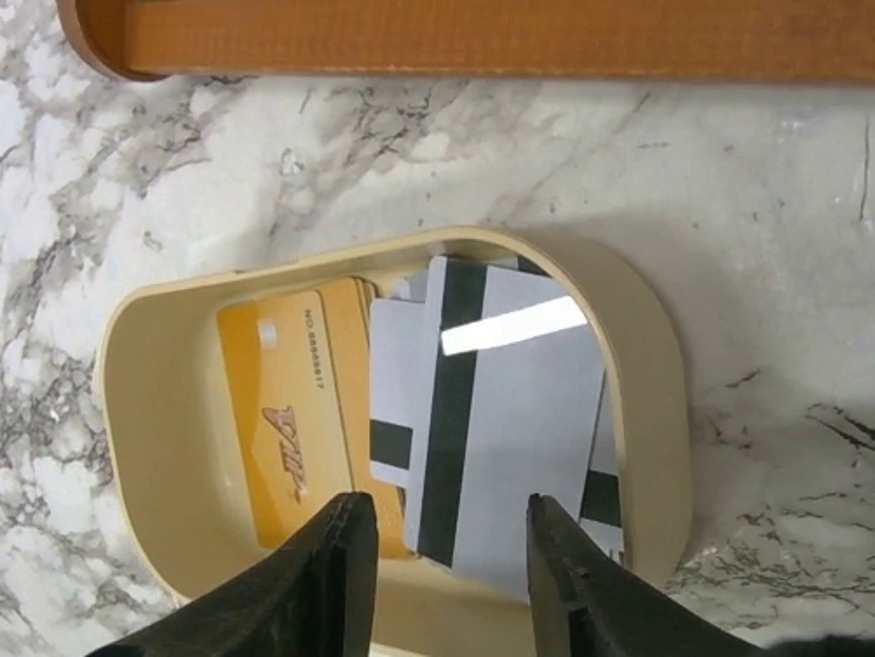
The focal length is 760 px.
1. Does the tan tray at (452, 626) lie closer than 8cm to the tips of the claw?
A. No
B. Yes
B. Yes
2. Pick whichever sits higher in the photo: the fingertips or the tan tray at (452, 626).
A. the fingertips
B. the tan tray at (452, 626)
A. the fingertips
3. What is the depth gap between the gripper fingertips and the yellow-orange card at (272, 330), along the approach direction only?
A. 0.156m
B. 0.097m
B. 0.097m
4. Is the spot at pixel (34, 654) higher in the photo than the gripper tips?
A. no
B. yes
A. no
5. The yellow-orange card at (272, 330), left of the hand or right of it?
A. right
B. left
B. left
